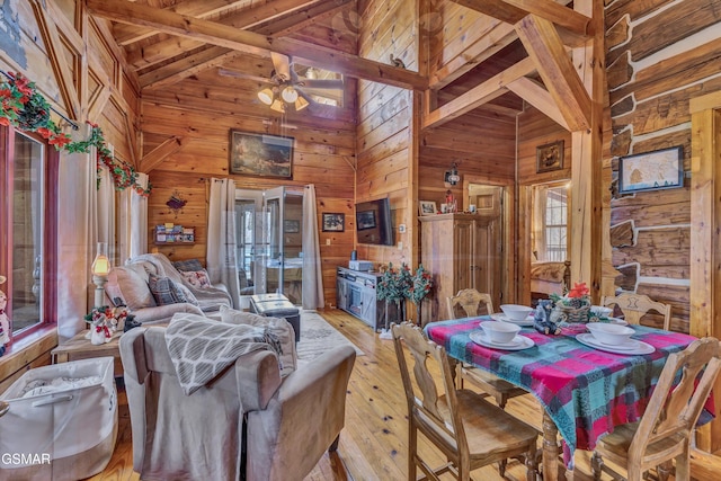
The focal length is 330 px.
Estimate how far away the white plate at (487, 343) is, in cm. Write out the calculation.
Opposite edges: (468, 337), (534, 344)
True size ≈ 32.9 cm
Size in the image = √((534 − 468)² + (344 − 337)²) = 66 px
Depth = focal length × true size / size in the image = 330 × 32.9 / 66 = 164.5 cm
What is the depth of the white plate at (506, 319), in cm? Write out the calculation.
Opposite edges: (490, 318), (533, 321)
True size ≈ 27.3 cm
Size in the image = √((533 − 490)² + (321 − 318)²) = 43 px
Depth = focal length × true size / size in the image = 330 × 27.3 / 43 = 209.5 cm
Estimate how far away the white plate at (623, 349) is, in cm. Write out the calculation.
Opposite edges: (577, 340), (655, 349)
True size ≈ 37.8 cm
Size in the image = √((655 − 577)² + (349 − 340)²) = 79 px
Depth = focal length × true size / size in the image = 330 × 37.8 / 79 = 157.9 cm
